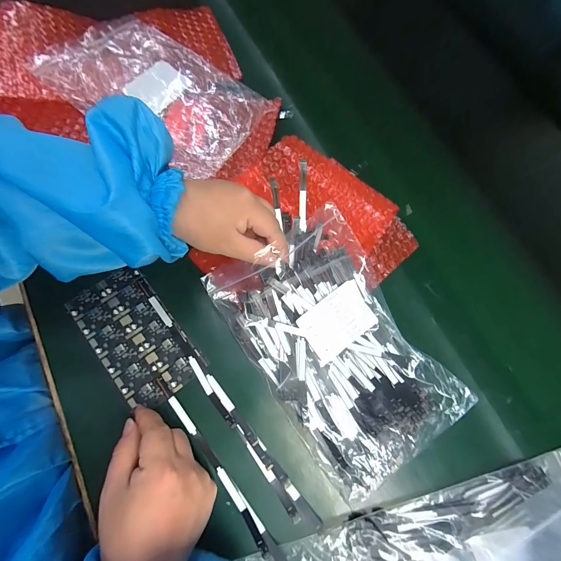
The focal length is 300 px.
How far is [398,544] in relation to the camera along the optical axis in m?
0.239

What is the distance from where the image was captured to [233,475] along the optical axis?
25.7 centimetres

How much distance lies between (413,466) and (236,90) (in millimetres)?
447

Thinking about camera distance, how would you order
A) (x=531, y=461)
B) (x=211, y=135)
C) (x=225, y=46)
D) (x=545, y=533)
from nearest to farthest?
(x=545, y=533) < (x=531, y=461) < (x=211, y=135) < (x=225, y=46)

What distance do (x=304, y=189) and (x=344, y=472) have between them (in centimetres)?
25.3

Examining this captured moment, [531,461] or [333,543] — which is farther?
[531,461]

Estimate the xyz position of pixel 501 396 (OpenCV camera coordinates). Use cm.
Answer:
(21.5, 11.3, 28.8)

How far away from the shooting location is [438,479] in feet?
0.862

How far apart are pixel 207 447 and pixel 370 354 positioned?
17.1 centimetres

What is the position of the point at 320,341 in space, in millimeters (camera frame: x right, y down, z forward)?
(38, 59, 283)

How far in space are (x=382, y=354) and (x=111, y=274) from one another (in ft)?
0.921

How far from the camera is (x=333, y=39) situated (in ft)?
3.629

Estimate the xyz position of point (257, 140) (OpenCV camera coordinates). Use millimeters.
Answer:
(-28, -167, 353)

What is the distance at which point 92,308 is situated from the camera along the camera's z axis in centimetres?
28.7

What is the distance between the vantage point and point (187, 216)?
0.720 ft

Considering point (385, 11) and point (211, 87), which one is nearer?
point (211, 87)

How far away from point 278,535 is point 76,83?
0.504 meters

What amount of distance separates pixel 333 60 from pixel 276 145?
1178mm

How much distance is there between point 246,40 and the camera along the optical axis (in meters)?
0.405

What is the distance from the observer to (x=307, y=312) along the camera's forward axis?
0.282 meters

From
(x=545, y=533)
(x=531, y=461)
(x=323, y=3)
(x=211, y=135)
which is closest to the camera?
(x=545, y=533)

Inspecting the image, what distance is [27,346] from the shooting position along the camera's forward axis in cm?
27.6
